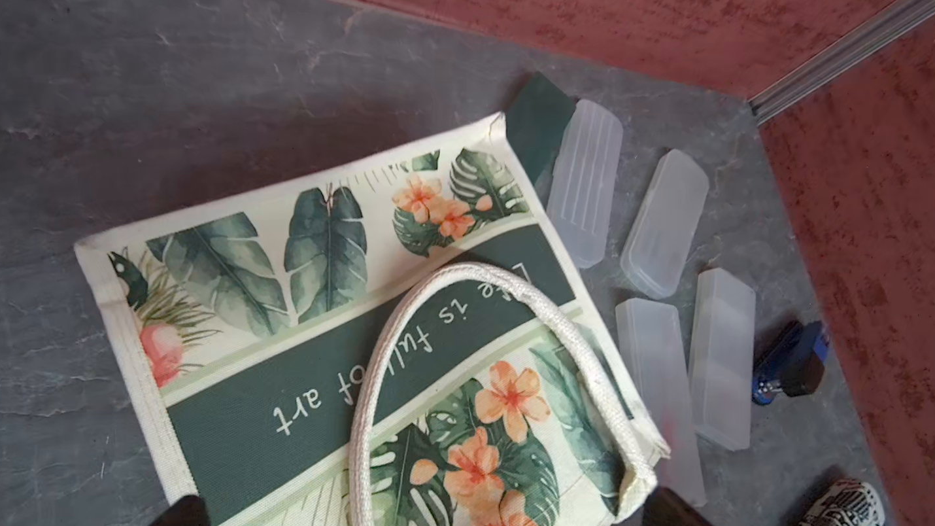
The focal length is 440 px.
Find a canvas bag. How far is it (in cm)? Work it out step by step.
Pixel: (250, 290)
Edges: (164, 488), (603, 325)
Span in the image = √((603 - 164)² + (488 - 325)²) = 468 px
Physical span ≈ 26.6 cm
Distance = focal length × physical span / span in the image = 440 × 26.6 / 468 = 25.0 cm
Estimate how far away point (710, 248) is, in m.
0.604
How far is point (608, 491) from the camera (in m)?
0.253
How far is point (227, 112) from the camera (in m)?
0.420
